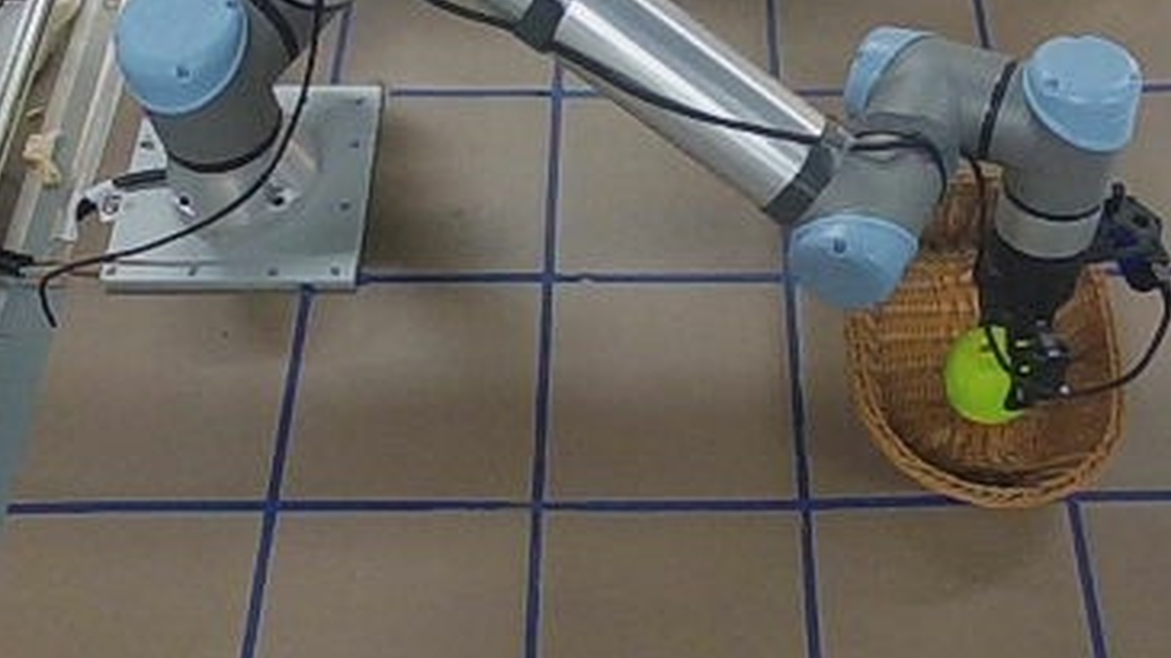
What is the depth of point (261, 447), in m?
1.09
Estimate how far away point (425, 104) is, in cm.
129.9
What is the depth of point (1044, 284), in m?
0.89
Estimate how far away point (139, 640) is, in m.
1.00
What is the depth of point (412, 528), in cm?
105.6
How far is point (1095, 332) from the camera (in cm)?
107.7
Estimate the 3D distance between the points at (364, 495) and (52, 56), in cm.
171.6
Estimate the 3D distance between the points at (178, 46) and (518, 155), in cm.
35.8
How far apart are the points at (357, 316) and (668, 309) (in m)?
0.31
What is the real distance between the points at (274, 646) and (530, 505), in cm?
24.6
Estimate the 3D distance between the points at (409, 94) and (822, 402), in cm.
57.3
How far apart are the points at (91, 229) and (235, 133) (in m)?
0.24
